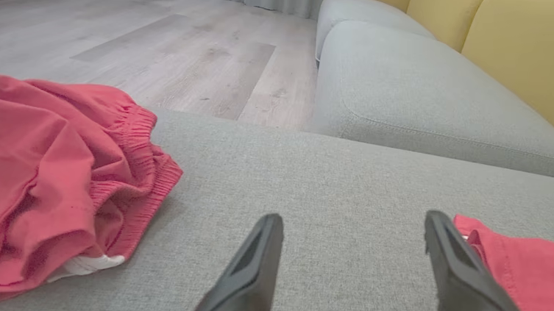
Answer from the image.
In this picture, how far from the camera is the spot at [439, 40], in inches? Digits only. 71.3
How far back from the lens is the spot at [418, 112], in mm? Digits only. 668
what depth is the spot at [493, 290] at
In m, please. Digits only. 0.065
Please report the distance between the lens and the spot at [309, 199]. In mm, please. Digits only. 319
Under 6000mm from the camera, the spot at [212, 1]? Yes.
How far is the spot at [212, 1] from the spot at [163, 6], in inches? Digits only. 27.4
